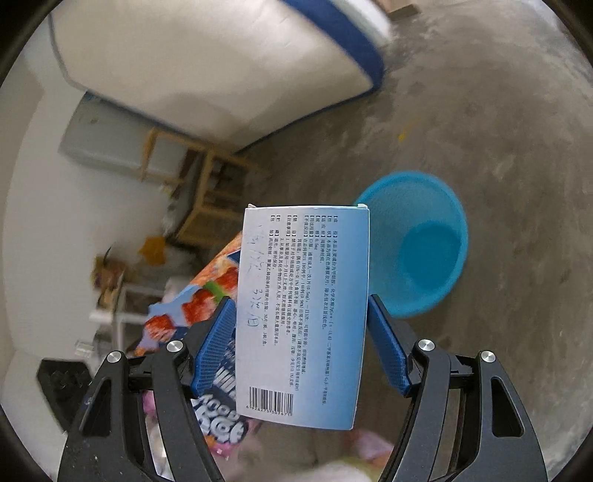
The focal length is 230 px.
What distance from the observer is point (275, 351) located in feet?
0.36

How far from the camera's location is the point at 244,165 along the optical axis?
1.08 metres

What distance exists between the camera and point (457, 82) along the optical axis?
0.44m

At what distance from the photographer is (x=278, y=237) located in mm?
125

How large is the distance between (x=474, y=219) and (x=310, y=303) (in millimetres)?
495

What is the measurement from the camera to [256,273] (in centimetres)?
12.3

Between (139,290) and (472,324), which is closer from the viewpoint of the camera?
(472,324)

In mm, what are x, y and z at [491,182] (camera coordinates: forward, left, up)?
(383, -433, 140)

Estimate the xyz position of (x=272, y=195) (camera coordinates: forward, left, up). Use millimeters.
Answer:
(1106, 155, 239)

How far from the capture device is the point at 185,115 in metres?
1.17

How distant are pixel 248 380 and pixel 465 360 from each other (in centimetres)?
10.7

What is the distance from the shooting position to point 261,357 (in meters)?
0.11

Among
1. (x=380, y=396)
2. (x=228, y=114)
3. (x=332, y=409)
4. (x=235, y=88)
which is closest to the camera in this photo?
(x=332, y=409)

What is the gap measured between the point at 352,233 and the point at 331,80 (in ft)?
2.78

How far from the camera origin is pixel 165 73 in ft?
2.42

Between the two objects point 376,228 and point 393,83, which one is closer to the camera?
point 376,228

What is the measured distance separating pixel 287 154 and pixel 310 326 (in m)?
1.09
